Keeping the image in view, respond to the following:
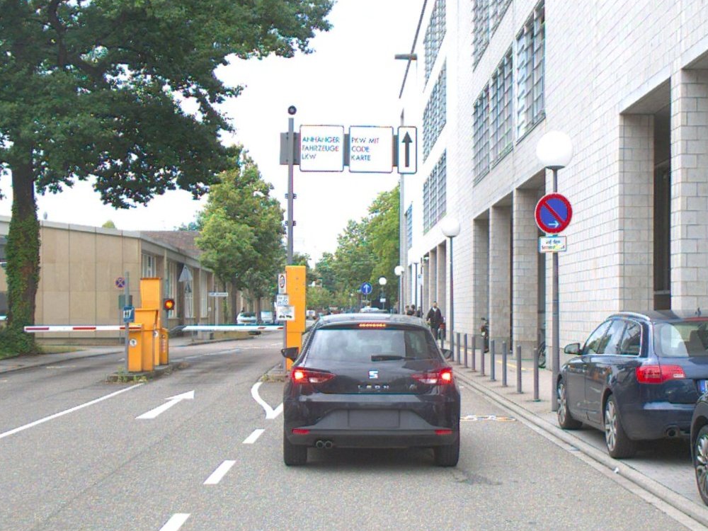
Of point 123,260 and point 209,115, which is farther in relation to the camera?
point 123,260

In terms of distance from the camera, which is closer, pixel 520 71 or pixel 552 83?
pixel 552 83

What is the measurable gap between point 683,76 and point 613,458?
7.34m

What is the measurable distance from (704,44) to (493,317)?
22906mm

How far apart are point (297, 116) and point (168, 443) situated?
1469 centimetres

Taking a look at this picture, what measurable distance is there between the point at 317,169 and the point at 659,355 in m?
16.4

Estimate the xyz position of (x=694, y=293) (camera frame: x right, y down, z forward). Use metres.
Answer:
(5.05, 0.40, 16.83)

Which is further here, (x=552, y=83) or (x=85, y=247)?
(x=85, y=247)

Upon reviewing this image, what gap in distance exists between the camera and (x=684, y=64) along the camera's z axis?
16.9m

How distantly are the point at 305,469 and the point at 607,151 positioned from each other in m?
12.8

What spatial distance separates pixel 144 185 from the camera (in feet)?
137

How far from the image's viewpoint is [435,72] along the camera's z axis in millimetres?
61111

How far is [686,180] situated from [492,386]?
7260mm

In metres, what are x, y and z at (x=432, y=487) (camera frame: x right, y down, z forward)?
(0.70, 1.86, 9.98)

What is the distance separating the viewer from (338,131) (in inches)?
1053

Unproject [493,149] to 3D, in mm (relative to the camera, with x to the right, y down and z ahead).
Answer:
(4687, -3709, 38506)

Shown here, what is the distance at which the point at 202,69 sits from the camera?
36.1 meters

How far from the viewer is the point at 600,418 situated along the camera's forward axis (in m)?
12.4

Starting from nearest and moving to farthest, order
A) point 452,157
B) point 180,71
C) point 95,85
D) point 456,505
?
point 456,505 → point 180,71 → point 95,85 → point 452,157

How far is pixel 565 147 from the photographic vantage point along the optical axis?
25880 mm

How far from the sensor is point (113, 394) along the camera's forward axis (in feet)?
69.2

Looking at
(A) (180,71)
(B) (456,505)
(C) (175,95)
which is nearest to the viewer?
(B) (456,505)

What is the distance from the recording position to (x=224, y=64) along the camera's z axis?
39.6 metres
